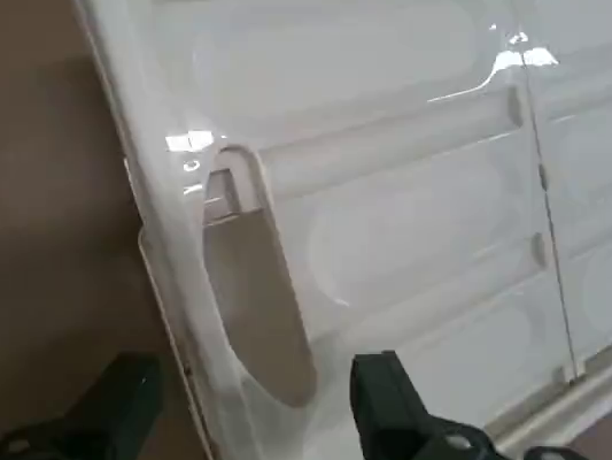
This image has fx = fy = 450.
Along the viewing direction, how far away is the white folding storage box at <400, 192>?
0.210 m
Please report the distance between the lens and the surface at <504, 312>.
0.244 m
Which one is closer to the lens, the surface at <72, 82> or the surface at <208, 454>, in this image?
The surface at <72, 82>
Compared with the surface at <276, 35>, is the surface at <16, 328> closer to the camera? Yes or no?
No
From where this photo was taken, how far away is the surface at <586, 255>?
0.275 m
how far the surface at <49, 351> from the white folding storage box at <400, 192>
0.222 m
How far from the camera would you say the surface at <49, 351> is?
0.259 m
